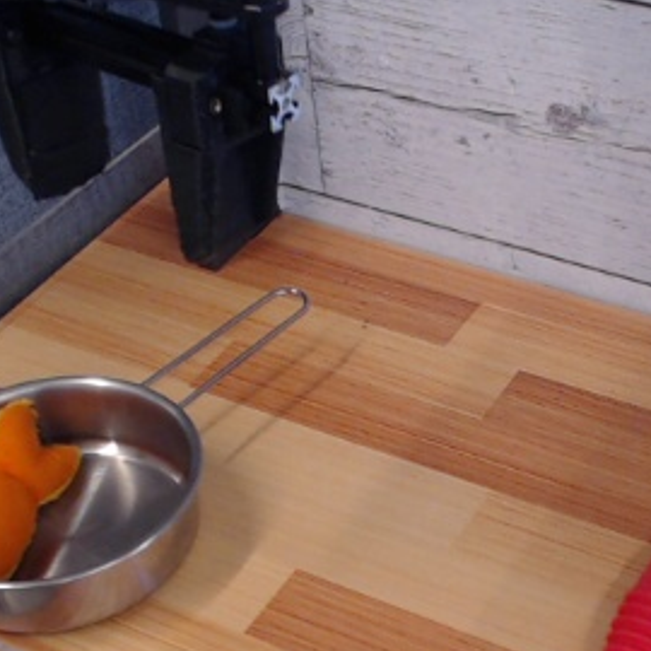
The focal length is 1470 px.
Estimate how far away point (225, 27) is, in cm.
32.0
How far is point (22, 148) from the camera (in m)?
0.363
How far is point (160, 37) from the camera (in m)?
0.334
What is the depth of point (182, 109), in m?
0.318
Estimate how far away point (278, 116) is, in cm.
32.1
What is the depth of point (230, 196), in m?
0.347
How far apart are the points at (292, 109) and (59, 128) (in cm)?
8.0
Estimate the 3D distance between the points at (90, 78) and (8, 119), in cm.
2.5
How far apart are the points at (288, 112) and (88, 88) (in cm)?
7.8
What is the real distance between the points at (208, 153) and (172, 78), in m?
0.017
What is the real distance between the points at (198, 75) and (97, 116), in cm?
7.8
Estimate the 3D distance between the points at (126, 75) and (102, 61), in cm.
0.8
